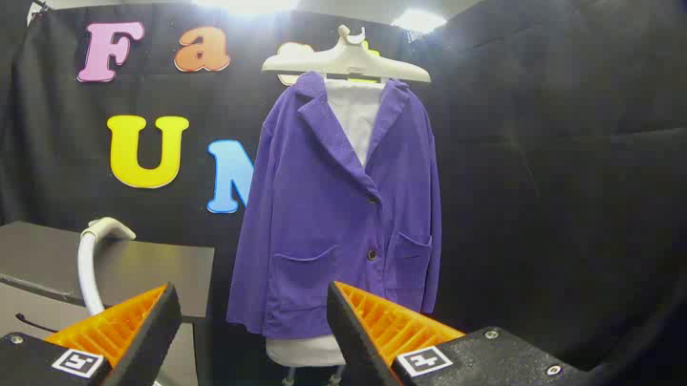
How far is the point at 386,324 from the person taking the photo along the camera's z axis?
0.392 ft

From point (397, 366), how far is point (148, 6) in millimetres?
1548

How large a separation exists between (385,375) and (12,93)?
145.4 centimetres

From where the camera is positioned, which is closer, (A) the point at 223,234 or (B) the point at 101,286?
(B) the point at 101,286

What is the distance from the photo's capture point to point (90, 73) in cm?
82.5

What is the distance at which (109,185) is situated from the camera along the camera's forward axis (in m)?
0.903

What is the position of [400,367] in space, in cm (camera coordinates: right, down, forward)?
(2.3, 6.2, 8.3)

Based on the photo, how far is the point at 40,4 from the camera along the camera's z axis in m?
0.653

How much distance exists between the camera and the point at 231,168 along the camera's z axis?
1.122 metres

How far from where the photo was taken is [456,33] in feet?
3.516

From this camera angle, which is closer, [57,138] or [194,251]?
[194,251]

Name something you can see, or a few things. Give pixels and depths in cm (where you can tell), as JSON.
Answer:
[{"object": "purple jacket", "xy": [338, 210], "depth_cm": 60.6}, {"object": "white hanger", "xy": [347, 59]}, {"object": "dark cabinet", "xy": [63, 268], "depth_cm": 35.3}]

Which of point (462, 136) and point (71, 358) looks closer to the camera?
point (71, 358)

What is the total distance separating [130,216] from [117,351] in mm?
1116

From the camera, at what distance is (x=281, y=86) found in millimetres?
1180

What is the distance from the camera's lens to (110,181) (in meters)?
0.904

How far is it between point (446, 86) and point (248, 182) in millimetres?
909

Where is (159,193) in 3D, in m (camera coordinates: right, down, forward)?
(-0.668, 0.016, 1.007)
